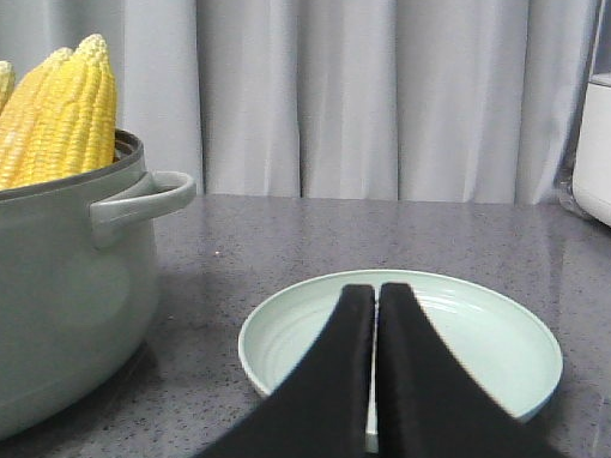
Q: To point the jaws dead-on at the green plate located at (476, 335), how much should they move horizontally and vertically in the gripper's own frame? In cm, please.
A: Right by 7.0cm, then down by 18.1cm
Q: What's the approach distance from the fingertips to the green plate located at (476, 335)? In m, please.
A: 0.248m
